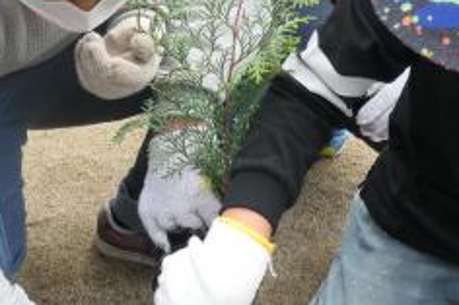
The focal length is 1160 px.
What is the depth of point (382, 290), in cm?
129.0
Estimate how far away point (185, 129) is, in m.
1.178
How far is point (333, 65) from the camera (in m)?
1.189
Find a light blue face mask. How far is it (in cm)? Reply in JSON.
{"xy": [69, 8], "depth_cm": 109.3}
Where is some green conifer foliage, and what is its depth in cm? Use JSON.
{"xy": [230, 10], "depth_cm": 113.1}
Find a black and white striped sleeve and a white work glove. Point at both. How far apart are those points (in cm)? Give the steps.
Black and white striped sleeve: pixel (316, 103), depth ≈ 120.3 cm
White work glove: pixel (201, 296), depth ≈ 105.3 cm
Difference in the image plane ≈ 22.3 cm
Depth difference = 120.3 - 105.3 = 15.0 cm
Distance = sqrt(difference in the image plane^2 + depth difference^2) = sqrt(22.3^2 + 15.0^2) = 26.9 cm
